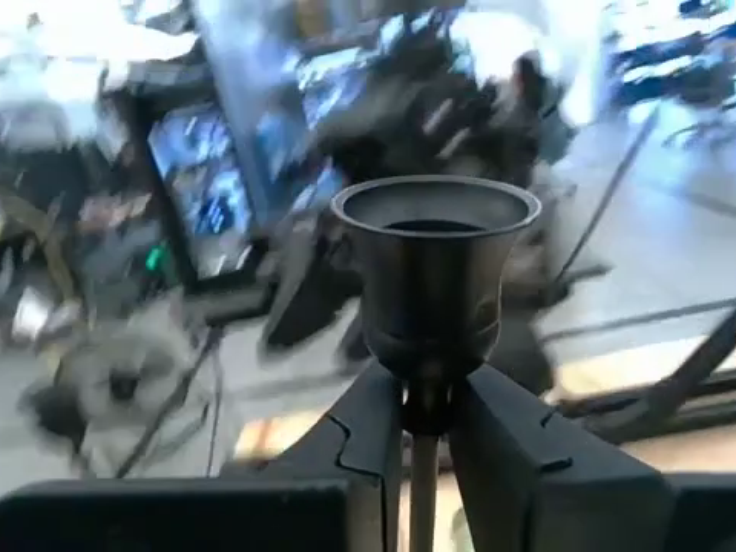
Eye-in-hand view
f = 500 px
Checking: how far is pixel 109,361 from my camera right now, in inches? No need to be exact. ~89 inches
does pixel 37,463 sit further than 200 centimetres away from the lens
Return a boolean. true
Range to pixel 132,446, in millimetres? ~2333 millimetres
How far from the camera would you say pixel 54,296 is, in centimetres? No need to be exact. ~379 centimetres
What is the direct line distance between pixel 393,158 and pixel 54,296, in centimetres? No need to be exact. ~428 centimetres
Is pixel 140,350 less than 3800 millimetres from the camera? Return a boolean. true
